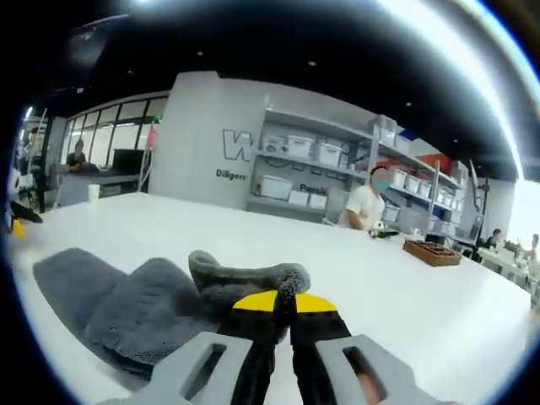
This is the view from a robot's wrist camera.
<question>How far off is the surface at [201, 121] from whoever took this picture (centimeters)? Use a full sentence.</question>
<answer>The camera is separated from the surface at [201, 121] by 239.3 cm.</answer>
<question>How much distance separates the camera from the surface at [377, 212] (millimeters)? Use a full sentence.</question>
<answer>The z-distance from the camera to the surface at [377, 212] is 1599 mm.</answer>
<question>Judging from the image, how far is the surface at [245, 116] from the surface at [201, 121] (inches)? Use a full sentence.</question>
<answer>In the real scene, the surface at [245, 116] and the surface at [201, 121] are separated by 28.0 in, point to point.</answer>
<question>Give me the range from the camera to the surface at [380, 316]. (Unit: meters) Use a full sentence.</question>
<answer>The distance between the lens and the surface at [380, 316] is 0.262 m.</answer>
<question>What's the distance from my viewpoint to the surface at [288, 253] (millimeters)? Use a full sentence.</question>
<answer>Seen from the camera, the surface at [288, 253] lies at a depth of 530 mm.</answer>
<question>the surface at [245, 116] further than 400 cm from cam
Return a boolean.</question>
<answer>false</answer>
